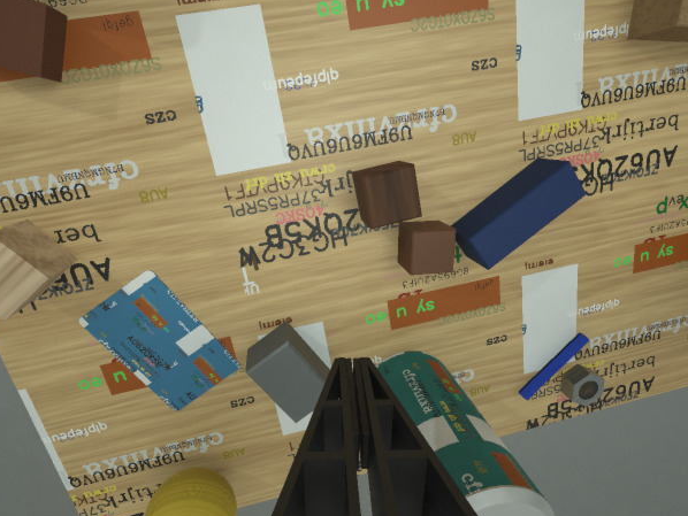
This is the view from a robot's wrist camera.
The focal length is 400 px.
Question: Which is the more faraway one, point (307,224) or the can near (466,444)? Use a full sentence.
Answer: Looking at point (307,224) and the can near (466,444), the one further back is point (307,224).

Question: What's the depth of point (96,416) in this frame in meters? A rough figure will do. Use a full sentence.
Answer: Seen from the camera, point (96,416) lies at a depth of 0.26 m.

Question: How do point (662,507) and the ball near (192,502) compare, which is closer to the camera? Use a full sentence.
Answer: Checking point (662,507) against the ball near (192,502), the one with less depth is the ball near (192,502).

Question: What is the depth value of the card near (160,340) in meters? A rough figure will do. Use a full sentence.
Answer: The distance between the lens and the card near (160,340) is 0.25 m.

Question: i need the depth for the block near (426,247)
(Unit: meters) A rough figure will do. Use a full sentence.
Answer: The block near (426,247) has a depth from the camera of 0.23 m.

